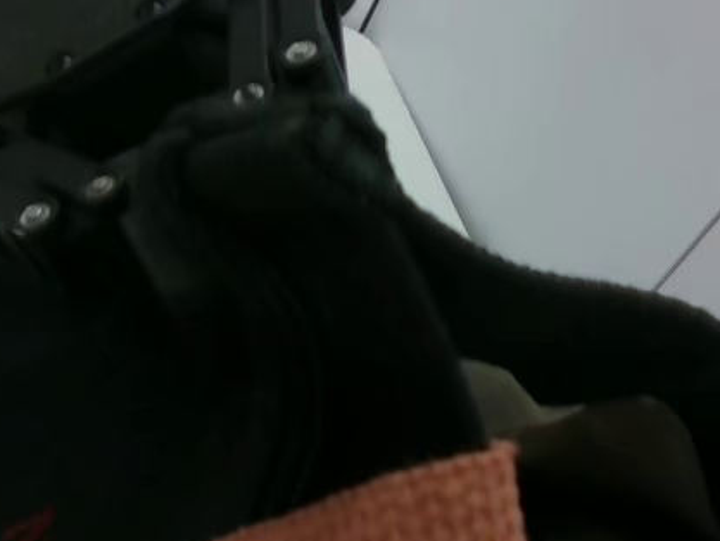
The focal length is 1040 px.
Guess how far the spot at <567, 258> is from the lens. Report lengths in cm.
63.9
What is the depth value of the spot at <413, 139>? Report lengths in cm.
79.0
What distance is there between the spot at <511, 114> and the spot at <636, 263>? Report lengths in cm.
16.2
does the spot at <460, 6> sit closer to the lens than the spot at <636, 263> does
nope
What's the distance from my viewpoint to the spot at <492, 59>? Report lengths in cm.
73.3
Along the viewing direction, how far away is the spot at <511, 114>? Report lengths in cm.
70.6
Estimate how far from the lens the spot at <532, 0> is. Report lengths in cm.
70.2
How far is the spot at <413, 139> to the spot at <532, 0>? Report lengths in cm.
13.8
